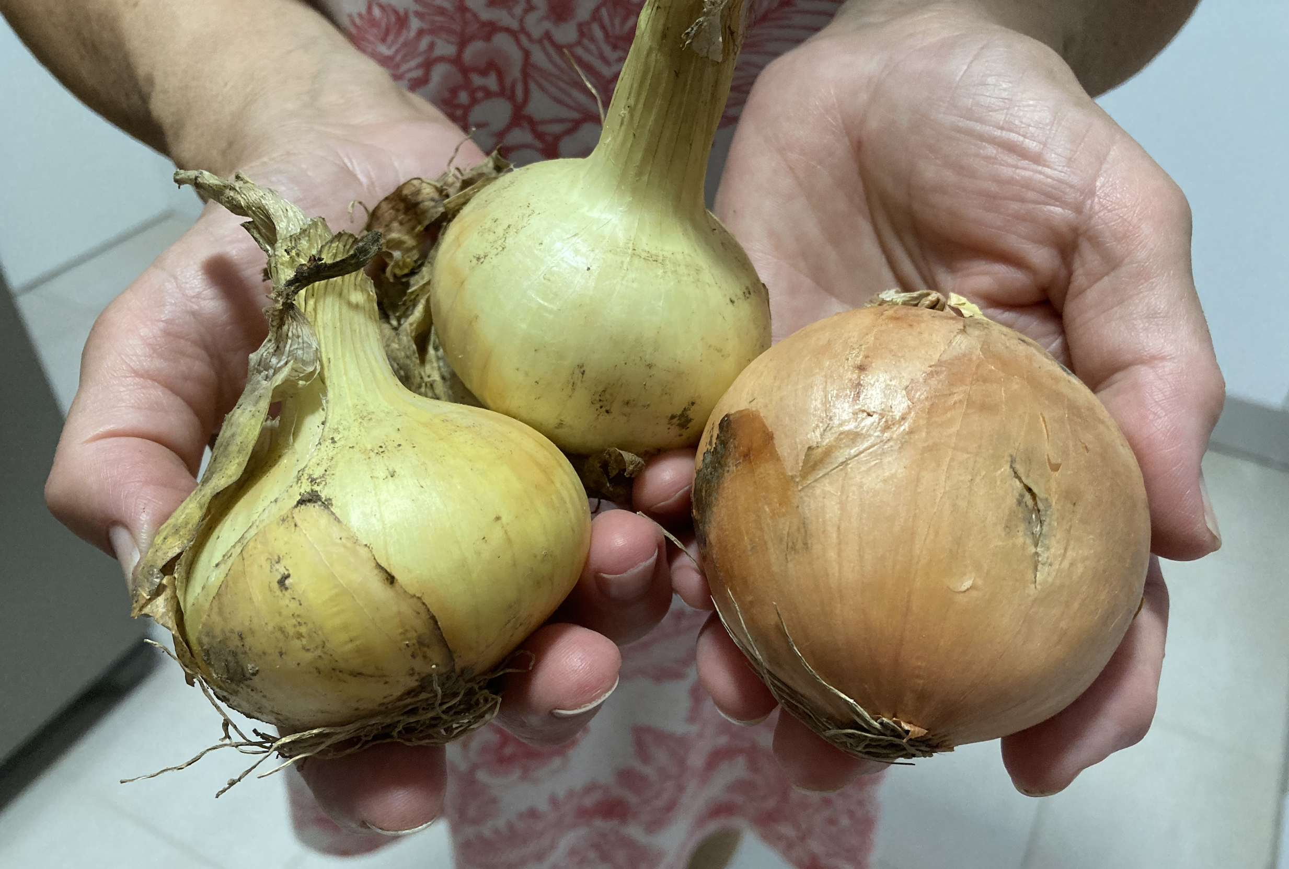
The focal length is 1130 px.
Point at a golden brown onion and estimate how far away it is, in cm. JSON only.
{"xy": [918, 529], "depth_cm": 19.7}
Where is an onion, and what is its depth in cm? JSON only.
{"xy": [357, 524], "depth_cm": 19.9}
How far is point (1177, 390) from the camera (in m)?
0.249
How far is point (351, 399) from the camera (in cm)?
22.2
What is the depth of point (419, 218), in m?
0.278
